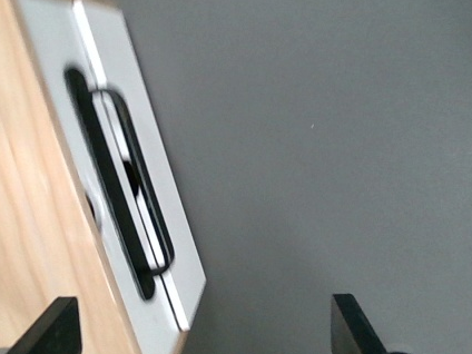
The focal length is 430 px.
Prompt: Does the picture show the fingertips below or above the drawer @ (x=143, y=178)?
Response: Below

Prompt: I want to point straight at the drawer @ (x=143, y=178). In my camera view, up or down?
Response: Up

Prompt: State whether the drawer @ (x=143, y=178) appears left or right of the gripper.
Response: Left

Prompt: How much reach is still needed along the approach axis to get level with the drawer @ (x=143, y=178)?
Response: 7.3 inches

